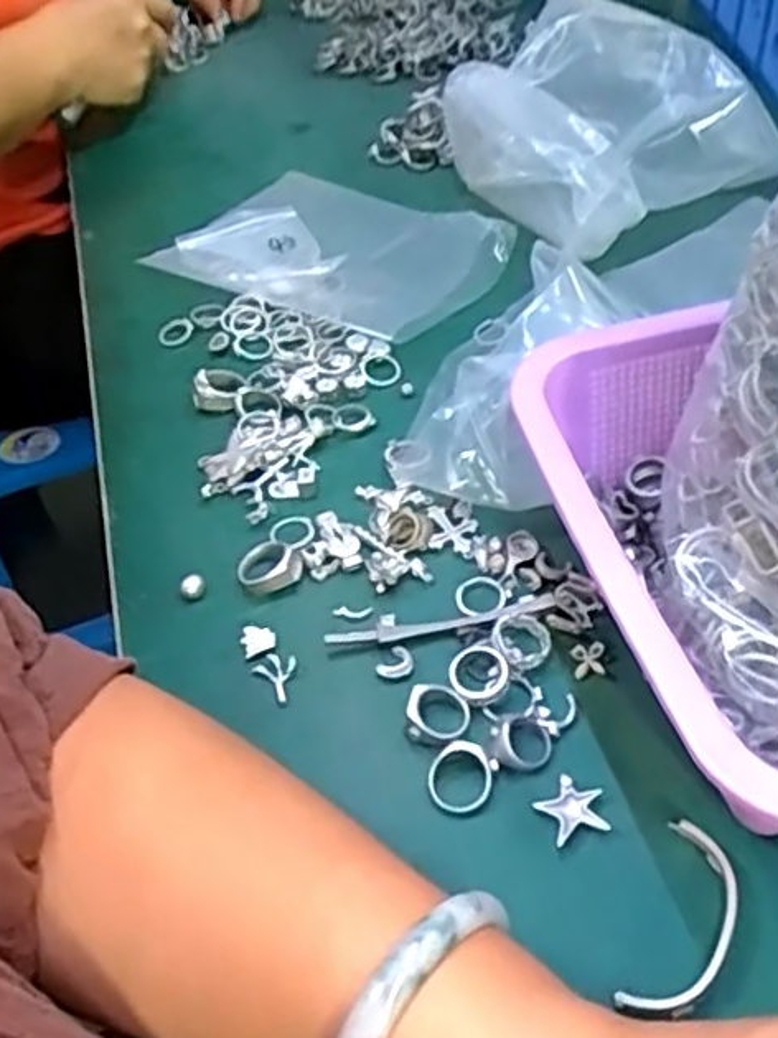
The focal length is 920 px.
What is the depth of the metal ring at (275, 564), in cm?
41.0
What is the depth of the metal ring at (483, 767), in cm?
33.5
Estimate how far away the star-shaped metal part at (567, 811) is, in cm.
32.8
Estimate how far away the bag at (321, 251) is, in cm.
58.2
